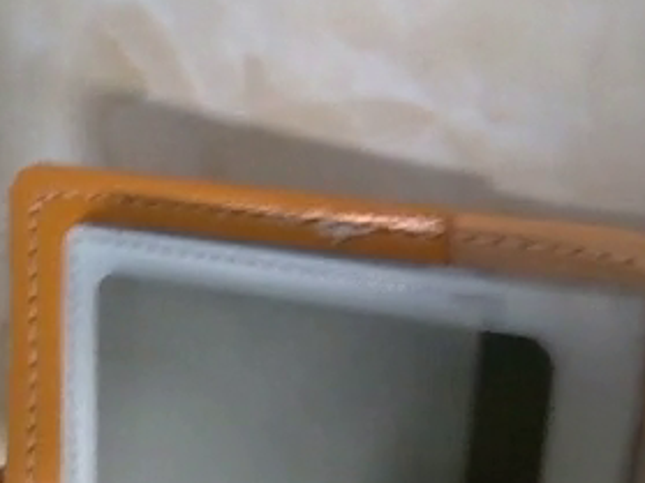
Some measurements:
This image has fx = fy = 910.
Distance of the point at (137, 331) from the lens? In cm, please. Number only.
11.1
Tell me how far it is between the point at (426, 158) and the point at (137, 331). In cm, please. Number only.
4.0
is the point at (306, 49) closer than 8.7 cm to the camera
No.
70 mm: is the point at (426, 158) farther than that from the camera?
Yes.
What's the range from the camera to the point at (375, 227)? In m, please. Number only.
0.099
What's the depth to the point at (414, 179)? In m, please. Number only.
0.104
